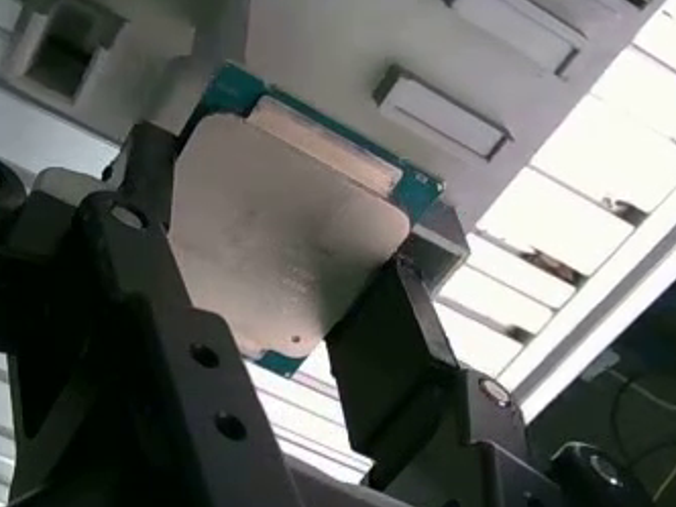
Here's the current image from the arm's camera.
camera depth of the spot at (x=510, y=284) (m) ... 0.408
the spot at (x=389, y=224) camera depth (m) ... 0.145
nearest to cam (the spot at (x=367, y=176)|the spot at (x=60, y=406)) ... spot at (x=60, y=406)
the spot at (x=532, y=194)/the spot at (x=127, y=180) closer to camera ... spot at (x=127, y=180)
